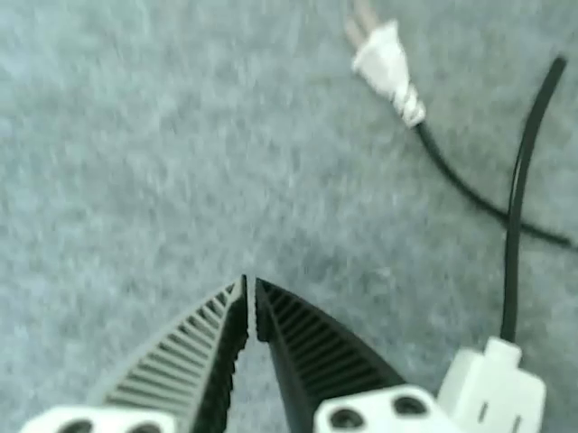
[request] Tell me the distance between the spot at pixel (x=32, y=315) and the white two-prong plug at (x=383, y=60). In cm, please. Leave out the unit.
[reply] 19.4
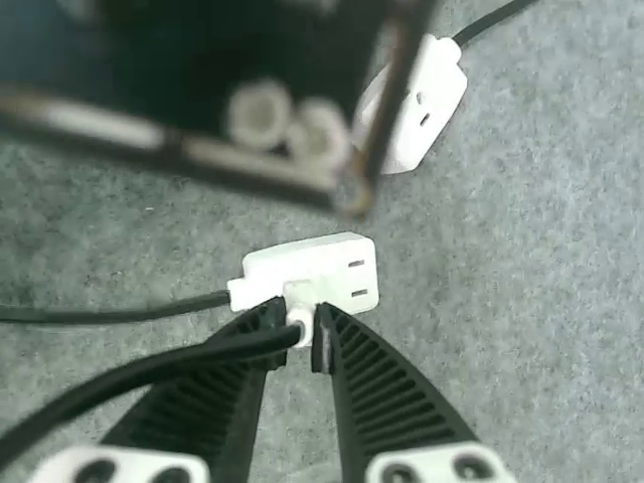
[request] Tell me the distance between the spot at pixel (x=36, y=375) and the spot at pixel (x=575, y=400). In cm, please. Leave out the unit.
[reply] 28.6
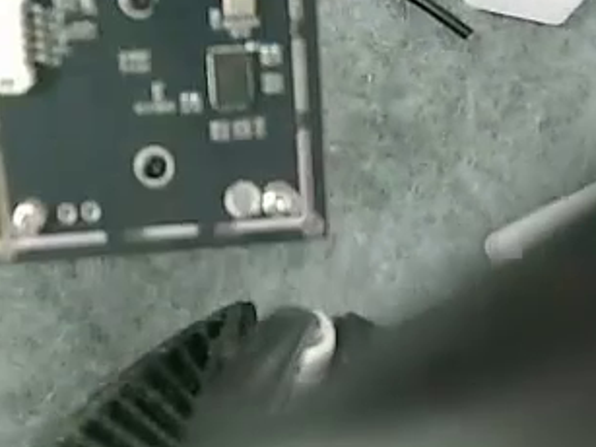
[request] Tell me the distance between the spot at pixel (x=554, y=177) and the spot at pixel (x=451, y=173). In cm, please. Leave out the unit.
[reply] 2.9
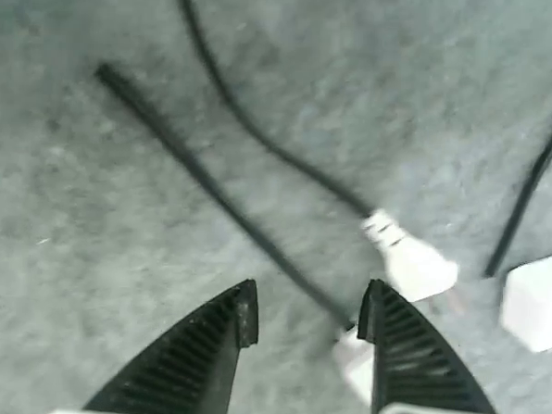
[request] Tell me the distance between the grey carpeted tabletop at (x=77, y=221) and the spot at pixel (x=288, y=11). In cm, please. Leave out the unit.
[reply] 10.8
